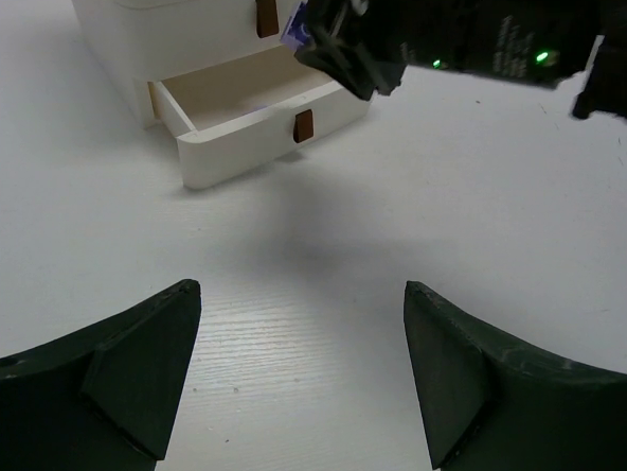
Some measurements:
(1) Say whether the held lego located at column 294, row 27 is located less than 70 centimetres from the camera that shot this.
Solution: yes
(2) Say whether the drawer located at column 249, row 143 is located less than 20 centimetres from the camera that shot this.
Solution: no
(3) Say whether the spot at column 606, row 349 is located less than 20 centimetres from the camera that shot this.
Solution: no
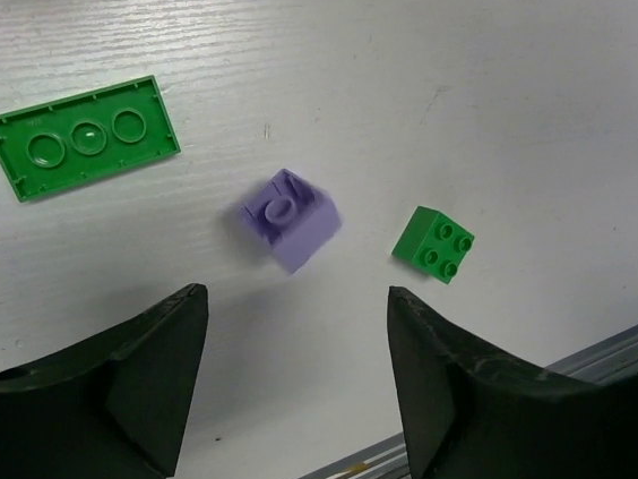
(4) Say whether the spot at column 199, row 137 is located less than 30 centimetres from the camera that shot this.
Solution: yes
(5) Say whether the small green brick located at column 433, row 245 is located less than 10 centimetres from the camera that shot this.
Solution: no
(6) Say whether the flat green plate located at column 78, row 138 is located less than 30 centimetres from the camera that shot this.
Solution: yes
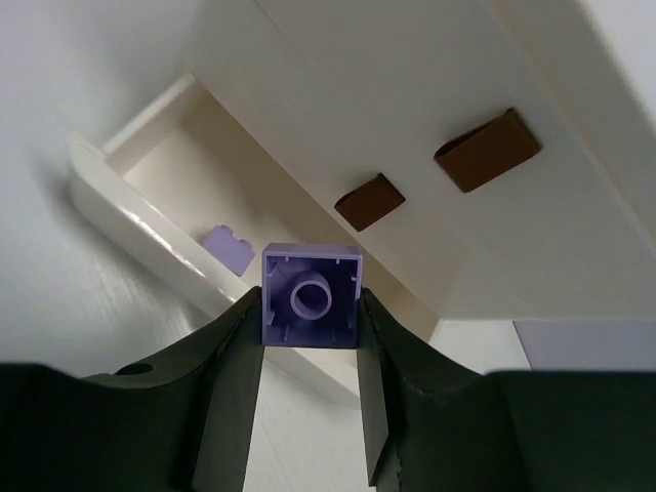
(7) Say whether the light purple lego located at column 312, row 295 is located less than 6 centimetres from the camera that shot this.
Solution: no
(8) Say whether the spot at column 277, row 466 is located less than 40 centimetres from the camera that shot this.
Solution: yes
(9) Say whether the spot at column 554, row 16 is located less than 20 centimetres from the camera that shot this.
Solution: yes
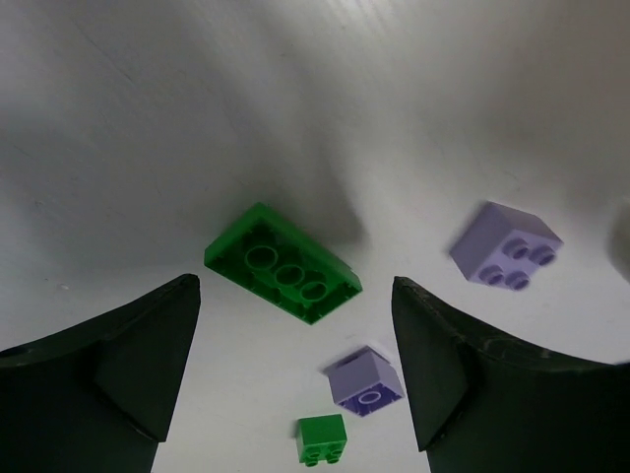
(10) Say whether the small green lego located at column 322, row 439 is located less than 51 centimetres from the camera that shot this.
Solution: yes
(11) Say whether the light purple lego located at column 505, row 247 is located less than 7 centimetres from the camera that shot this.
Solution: no
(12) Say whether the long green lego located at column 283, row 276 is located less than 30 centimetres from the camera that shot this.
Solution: yes
